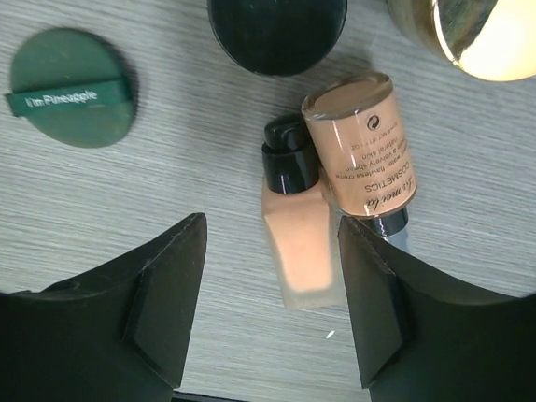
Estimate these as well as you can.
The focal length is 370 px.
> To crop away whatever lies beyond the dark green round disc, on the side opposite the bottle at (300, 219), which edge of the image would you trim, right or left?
left
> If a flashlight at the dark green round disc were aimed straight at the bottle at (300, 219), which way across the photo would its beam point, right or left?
right
